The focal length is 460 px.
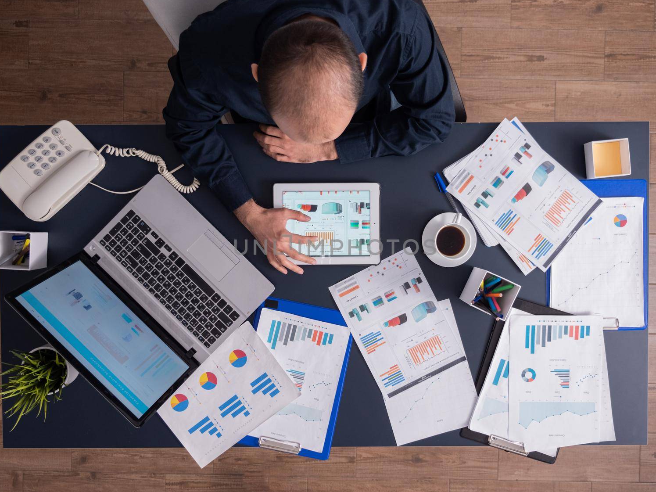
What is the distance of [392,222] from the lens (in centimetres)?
120

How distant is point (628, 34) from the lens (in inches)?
75.2

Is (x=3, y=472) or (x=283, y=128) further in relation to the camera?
(x=3, y=472)

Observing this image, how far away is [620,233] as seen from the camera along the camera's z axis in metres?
1.19

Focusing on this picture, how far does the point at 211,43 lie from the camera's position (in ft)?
3.26

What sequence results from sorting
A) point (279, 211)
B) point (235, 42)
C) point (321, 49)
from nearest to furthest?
point (321, 49), point (235, 42), point (279, 211)

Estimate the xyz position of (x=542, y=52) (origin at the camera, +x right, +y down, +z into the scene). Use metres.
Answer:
(0.90, -0.81, 1.92)

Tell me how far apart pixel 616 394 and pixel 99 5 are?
91.0 inches

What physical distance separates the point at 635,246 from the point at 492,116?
92 centimetres

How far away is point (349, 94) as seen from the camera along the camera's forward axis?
2.73 feet

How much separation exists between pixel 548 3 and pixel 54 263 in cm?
206

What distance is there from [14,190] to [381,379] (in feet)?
3.38

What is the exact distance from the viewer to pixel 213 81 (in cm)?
106

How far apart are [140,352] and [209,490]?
3.65 feet

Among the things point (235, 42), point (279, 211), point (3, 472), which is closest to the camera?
point (235, 42)

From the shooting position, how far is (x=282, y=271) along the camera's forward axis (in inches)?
46.9

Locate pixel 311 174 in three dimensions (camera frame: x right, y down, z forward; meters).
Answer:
(-0.04, -0.19, 1.20)

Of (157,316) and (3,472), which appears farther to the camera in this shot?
(3,472)

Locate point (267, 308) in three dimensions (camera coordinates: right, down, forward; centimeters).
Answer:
(-16, 16, 120)

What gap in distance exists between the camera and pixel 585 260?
120 cm

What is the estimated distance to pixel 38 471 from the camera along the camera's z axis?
193 cm

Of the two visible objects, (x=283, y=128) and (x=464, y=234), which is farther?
(x=464, y=234)

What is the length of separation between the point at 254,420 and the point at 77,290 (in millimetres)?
543
